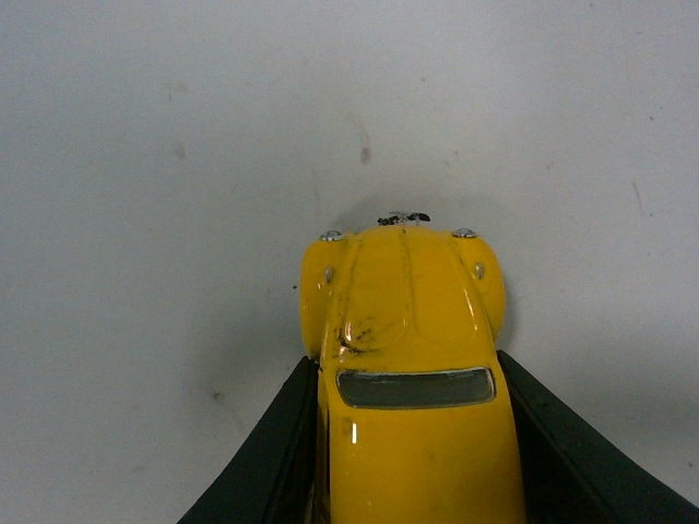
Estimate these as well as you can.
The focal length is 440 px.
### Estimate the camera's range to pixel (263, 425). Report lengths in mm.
Roughly 74 mm.

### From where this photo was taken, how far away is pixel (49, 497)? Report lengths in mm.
Approximately 99 mm.

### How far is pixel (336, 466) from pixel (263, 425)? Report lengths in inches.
Looks like 0.6 in.

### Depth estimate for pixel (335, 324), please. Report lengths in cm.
Somewhere near 8.5 cm.

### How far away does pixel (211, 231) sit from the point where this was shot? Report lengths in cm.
11.5 cm.

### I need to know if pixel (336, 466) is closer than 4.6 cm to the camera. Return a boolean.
false

